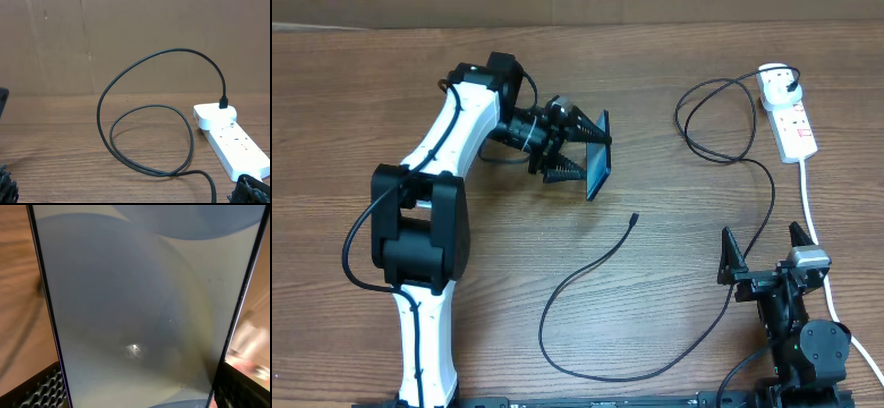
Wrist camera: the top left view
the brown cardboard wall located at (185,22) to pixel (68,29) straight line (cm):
29.8
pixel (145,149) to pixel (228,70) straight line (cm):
33.6
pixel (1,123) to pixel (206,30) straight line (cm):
54.6
